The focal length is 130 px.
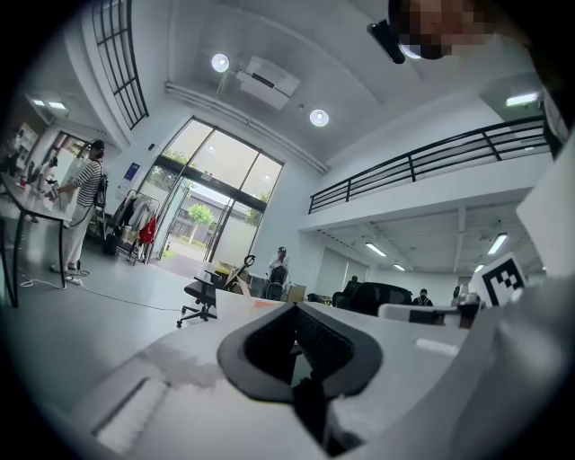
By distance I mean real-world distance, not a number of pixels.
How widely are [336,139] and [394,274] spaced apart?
5423 millimetres

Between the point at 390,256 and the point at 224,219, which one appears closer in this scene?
the point at 224,219

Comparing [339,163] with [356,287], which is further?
[339,163]

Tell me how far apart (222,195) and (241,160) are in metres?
1.209

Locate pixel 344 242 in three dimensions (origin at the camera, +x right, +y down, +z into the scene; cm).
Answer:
(187.9, 28.8, 461.4)

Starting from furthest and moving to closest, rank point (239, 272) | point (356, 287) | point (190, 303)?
point (190, 303), point (239, 272), point (356, 287)

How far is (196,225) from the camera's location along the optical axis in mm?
3168

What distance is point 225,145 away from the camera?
339.8 cm

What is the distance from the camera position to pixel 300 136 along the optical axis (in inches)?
156.02

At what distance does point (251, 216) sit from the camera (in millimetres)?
3687

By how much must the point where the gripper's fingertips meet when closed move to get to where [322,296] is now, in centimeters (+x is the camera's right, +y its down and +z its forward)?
(106.3, 206.5, 421.2)

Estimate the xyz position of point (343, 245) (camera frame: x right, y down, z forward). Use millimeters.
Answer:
(1954, 440, 4882)

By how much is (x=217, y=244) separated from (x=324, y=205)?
3041 mm

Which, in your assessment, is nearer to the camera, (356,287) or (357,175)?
(356,287)

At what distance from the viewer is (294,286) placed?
3.327 m

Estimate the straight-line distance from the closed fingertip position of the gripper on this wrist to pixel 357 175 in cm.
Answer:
344.7

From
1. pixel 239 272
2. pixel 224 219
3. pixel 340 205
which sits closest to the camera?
pixel 239 272

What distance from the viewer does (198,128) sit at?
294.0 cm

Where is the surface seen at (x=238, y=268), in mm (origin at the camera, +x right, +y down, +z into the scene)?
(-1280, 828, 3099)

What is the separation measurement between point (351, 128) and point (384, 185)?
224.0 cm

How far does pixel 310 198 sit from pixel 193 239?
3665 millimetres

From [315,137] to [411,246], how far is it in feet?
14.595

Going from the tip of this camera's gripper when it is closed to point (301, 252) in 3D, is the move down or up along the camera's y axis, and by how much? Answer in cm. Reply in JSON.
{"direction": "down", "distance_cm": 51.3}

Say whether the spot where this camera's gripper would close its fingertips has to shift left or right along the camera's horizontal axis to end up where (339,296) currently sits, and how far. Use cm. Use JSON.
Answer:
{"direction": "right", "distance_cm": 45.3}

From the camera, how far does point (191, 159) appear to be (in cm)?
286.1

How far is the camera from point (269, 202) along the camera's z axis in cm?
373.8

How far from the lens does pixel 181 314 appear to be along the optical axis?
52.35 inches
